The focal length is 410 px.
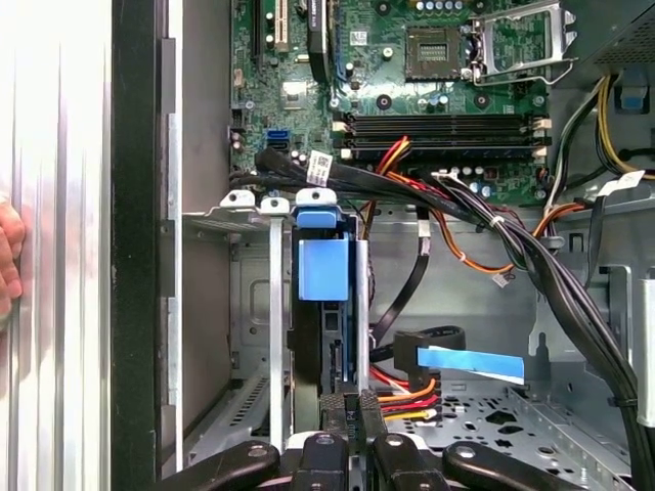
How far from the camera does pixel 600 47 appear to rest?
10.19 inches

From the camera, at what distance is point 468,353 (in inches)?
5.14

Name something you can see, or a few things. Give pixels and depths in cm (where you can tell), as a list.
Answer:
- cage walls (256, 214): 18.6 cm
- disk wire (404, 393)

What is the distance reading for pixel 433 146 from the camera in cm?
30.7

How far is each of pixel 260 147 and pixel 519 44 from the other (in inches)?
8.43

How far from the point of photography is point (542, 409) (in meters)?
0.294

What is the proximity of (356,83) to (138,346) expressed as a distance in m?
0.248

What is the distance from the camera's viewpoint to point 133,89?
0.534 feet

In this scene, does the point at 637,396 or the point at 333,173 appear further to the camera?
the point at 333,173

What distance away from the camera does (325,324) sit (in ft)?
0.590

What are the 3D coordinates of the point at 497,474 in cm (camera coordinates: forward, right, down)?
(9.5, 4.1, 5.3)

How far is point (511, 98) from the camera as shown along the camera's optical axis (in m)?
0.310

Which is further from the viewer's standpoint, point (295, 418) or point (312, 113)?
point (312, 113)

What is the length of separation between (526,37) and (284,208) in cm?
26.2

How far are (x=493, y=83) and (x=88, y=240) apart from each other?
35.2 cm

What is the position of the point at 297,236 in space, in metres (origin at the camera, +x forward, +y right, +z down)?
(0.179, -0.012, -0.006)

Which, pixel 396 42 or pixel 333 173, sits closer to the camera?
pixel 333 173

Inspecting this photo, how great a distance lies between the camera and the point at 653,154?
0.313 m
